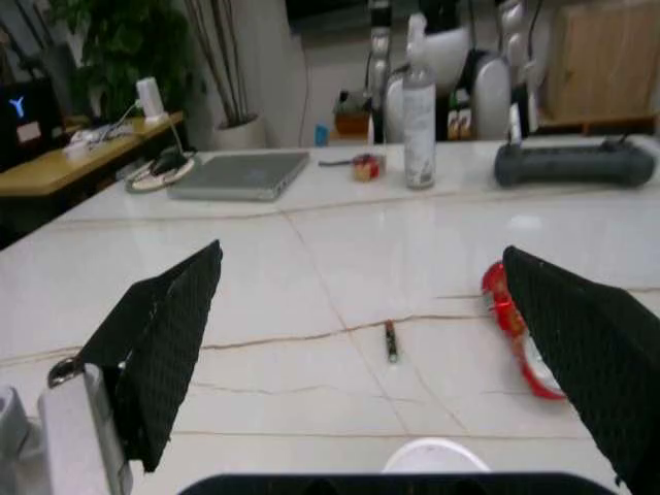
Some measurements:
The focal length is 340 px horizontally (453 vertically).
Q1. In this picture, how far from the camera is the spot at (339, 374)? Measure in cm.
A1. Approximately 35.6 cm

Q2. Estimate how far from the lens the spot at (347, 300) is. Measure in cm.
A2. Approximately 43.9 cm

Q3. Compute the depth of the spot at (333, 138) in camera coordinates. Measure in cm.
A3. Approximately 227.5 cm

Q4. How far is the spot at (355, 177) from me, looking through this camera? Measure in cm.
A4. Approximately 69.6 cm

Q5. Estimate depth: the spot at (308, 226). Measure in cm.
A5. Approximately 59.6 cm

Q6. Check whether the distance from the camera to the spot at (219, 140) exceeds 180 cm. (Y/N)
A6. Y

Q7. Has the spot at (266, 128) got more than 170 cm of space between it and the camera? (Y/N)
A7. Y

Q8. Please determine how far apart the spot at (219, 140) and the spot at (308, 226) are. Measure in cm.
A8. Approximately 210.0 cm

